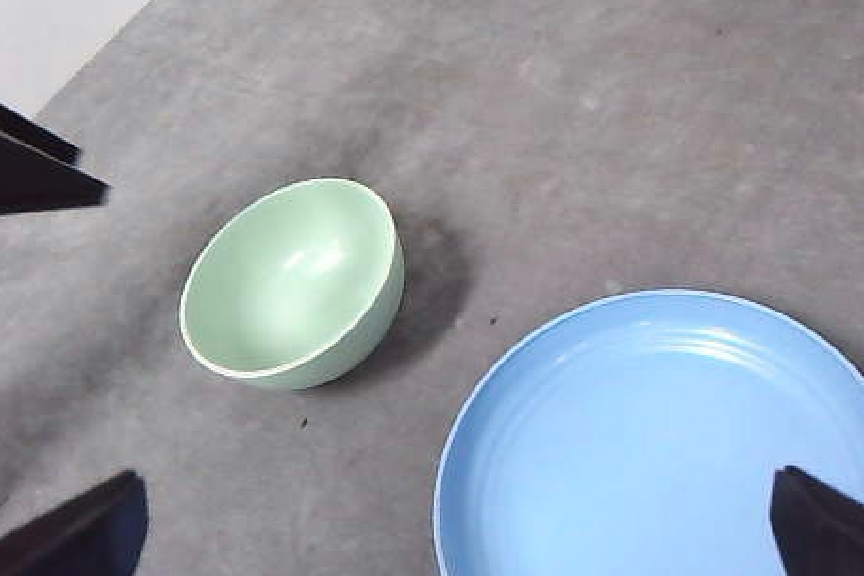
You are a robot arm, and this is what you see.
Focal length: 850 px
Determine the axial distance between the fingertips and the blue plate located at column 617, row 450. 24.0 cm
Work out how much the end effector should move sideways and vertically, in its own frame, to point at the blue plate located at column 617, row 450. Right 7.4 cm, down 14.1 cm
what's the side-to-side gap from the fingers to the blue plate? Right 7.4 cm
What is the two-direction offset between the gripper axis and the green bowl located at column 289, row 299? Left 10.7 cm, down 12.7 cm
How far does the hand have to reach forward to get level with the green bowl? 39.5 cm
